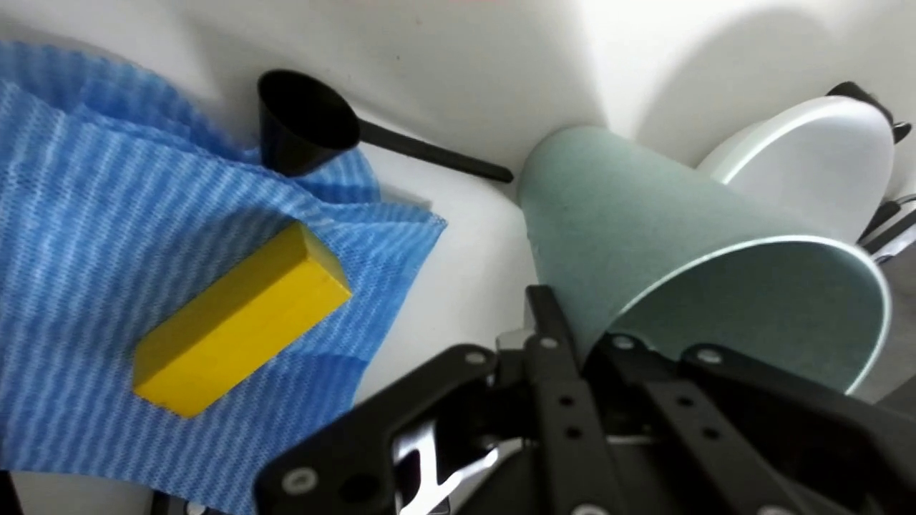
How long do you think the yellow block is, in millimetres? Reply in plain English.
Maybe 86 millimetres.
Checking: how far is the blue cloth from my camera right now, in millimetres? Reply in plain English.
Maybe 184 millimetres.
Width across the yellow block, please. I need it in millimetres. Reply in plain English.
The yellow block: about 36 millimetres.
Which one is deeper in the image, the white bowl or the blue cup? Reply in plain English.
The farther one is the white bowl.
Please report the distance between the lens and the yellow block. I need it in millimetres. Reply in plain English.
The camera is 191 millimetres from the yellow block.
